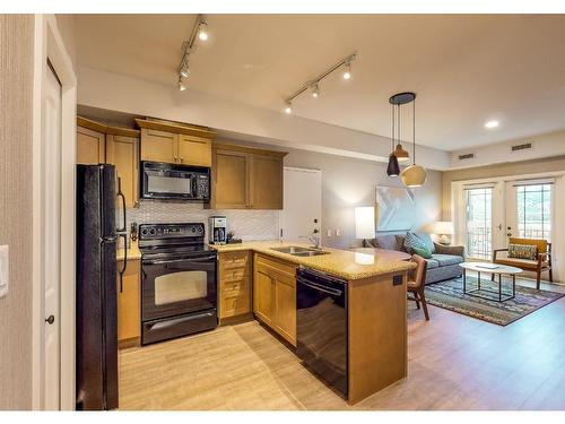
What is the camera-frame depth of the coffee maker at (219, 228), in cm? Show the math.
Edges: (217, 215), (218, 243)
Real size across the view ≈ 37.4 cm
Size in the image = √((218 − 217)² + (243 − 215)²) = 28 px
Focal length ≈ 270 px
Distance from the camera = focal length × real size / size in the image = 270 × 37.4 / 28 = 360.6 cm
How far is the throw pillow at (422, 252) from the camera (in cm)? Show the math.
Edges: (413, 248), (431, 256)
Real size across the view ≈ 38.8 cm
Size in the image = √((431 − 413)² + (256 − 248)²) = 20 px
Distance from the camera = focal length × real size / size in the image = 270 × 38.8 / 20 = 523.8 cm
